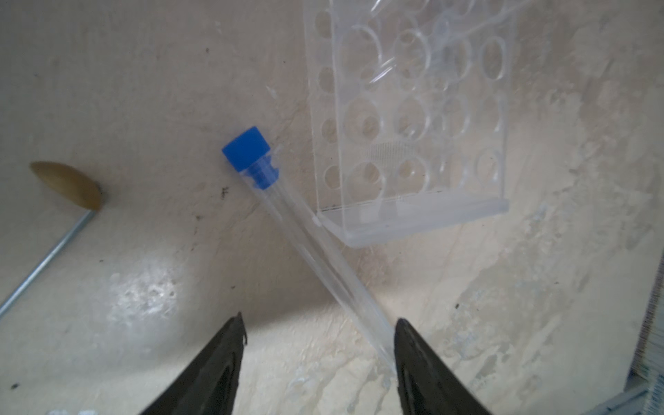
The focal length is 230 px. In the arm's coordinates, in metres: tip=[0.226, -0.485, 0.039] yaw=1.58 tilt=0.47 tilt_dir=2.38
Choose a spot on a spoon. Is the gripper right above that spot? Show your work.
Spoon: at (58, 175)
Where the gripper would land: (300, 303)
Offset right in the picture ≈ -0.077 m
Offset up in the picture ≈ 0.061 m
Picture right, in the arm's axes = (cos(yaw), sin(yaw)) = (cos(1.58), sin(1.58)) = (-0.009, 1.000)
Picture up, in the arm's axes = (-sin(yaw), cos(yaw)) = (-1.000, -0.009)
Move = offset right × picture right + offset up × picture up = -0.077 × (-0.009, 1.000) + 0.061 × (-1.000, -0.009) = (-0.060, -0.078) m
Goal = tip + move = (0.226, -0.485) + (-0.060, -0.078) = (0.166, -0.563) m
Distance to move = √((-0.060)² + (-0.078)²) = 0.098 m
Lined up (within 0.02 m)? 0.098 ≥ 0.02, so no
